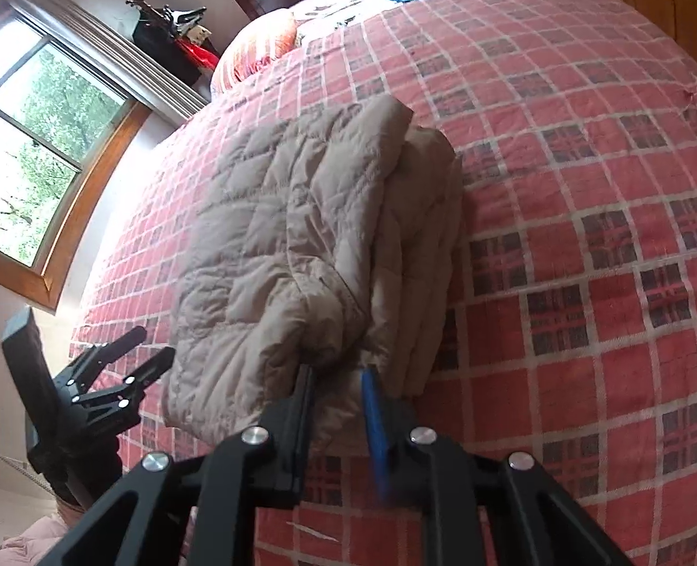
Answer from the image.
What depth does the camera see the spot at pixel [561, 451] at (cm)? Around 15 centimeters
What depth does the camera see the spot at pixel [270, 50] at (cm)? Around 116 centimeters
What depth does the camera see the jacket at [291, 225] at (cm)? Around 19 centimeters
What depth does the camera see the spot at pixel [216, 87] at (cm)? Around 133 centimeters
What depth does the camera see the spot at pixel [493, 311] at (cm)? Around 22 centimeters
